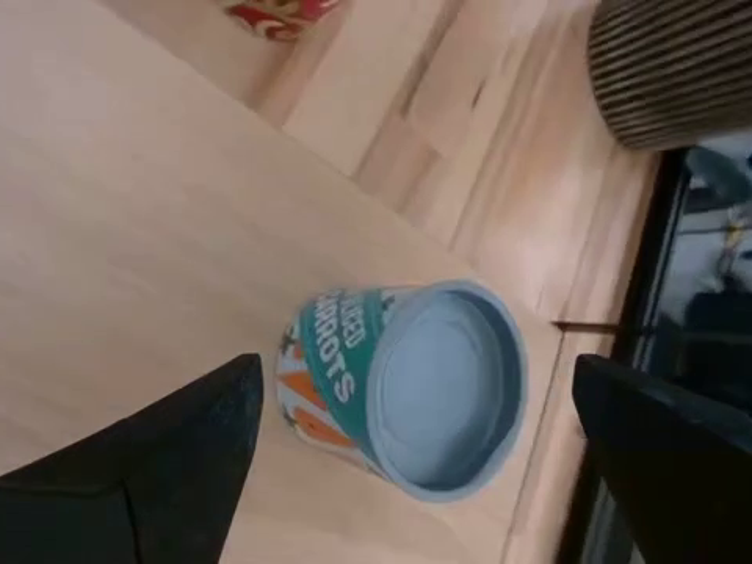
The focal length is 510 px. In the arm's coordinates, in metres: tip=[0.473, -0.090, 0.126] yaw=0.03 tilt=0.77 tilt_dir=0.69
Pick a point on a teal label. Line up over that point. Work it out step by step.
Teal label: at (339, 364)
Where the gripper would land: (263, 354)
Gap right in the image ≈ 0.005 m
Gap up in the image ≈ -0.001 m
Image right, in the arm's axes = (cos(yaw), sin(yaw)) = (cos(0.03), sin(0.03)) = (1.000, 0.030)
Image up, in the arm's axes = (-sin(yaw), cos(yaw)) = (-0.030, 1.000)
Move = gap right * image right + gap up * image up = 0.005 * (1.000, 0.030) + (-0.001) * (-0.030, 1.000) = (0.005, -0.001) m
New position = tip + move = (0.473, -0.090) + (0.005, -0.001) = (0.478, -0.091) m
Distance to move = sqrt(0.005^2 + (-0.001)^2) = 0.005 m
Lined up already (within 0.02 m)? 0.005 < 0.02, so yes
